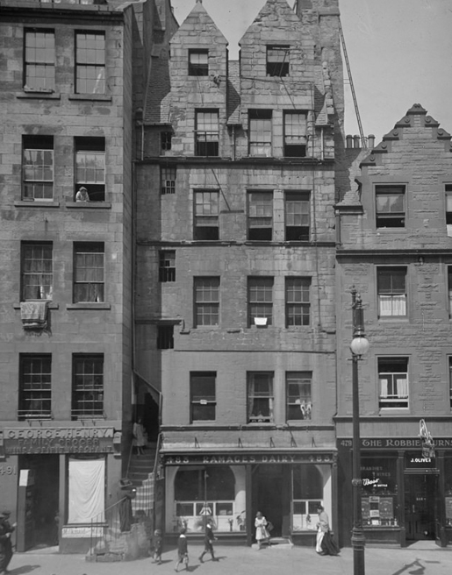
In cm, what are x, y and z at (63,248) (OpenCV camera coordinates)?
(-598, -144, 2747)

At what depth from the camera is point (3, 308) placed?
27000 millimetres

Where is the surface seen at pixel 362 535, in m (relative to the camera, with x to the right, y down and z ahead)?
(3.93, 7.16, 21.71)

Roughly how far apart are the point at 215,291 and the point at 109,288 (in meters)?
4.55

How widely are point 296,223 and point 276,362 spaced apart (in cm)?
567

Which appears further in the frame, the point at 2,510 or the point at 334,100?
the point at 334,100

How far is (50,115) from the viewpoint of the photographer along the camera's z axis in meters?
27.6

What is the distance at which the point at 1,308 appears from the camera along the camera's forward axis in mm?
26986

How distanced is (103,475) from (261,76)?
1696 cm

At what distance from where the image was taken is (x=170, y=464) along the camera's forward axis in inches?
1115

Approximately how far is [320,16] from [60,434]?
20767 millimetres

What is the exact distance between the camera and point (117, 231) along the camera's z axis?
90.8ft

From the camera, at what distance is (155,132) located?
99.4 feet

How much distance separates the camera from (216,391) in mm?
29253

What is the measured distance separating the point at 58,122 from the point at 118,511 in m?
14.3

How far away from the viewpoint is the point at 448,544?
27.8m

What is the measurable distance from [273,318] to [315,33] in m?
12.9

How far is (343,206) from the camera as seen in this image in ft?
95.9

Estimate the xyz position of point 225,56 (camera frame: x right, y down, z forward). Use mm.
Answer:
(-36, -9529, 30436)
